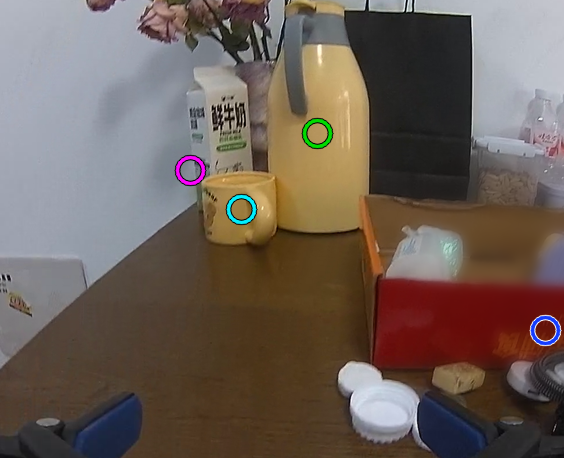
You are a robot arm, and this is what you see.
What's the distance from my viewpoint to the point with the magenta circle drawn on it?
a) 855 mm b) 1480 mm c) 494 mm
a
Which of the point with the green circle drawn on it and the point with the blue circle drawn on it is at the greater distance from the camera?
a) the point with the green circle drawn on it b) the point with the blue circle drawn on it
a
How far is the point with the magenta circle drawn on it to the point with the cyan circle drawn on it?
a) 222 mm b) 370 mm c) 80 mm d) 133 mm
b
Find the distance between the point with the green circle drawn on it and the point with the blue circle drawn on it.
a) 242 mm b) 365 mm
b
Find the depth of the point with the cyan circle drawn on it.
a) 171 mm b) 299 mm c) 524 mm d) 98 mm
c
